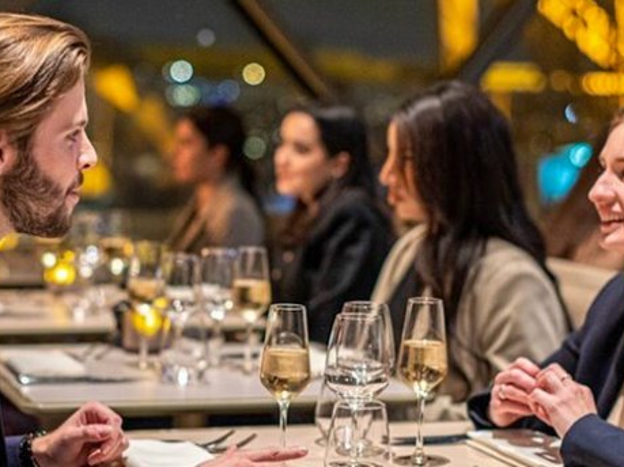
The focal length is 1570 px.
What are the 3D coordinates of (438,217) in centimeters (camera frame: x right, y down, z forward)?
(33, -4, 408)

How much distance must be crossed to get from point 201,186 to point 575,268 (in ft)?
8.31

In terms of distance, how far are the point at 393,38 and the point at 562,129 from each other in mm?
871

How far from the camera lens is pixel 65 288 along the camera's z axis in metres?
5.34

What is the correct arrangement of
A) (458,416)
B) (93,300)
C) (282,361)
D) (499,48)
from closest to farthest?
(282,361), (458,416), (93,300), (499,48)

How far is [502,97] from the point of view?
7.18 m

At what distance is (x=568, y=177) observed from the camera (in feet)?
22.2

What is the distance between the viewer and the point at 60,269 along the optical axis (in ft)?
17.6

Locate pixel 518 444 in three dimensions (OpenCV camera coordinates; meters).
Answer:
(0.38, 0.39, 2.89)

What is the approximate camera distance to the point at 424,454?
278 centimetres

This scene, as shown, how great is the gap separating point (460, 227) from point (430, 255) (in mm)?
106

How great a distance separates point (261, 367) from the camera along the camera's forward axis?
2.73 metres

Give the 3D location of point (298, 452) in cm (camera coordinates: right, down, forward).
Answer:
(-2, 34, 244)

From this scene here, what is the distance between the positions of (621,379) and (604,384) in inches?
2.6

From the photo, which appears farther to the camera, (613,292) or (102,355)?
(102,355)

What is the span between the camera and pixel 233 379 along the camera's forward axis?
3.76 metres

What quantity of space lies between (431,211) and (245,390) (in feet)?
2.65

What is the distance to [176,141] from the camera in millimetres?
6972

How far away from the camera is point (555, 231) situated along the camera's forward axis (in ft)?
16.9

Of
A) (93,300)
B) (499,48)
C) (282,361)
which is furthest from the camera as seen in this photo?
(499,48)

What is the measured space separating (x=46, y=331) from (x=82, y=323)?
15 cm

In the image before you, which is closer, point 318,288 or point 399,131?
point 399,131

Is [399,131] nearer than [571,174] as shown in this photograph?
Yes
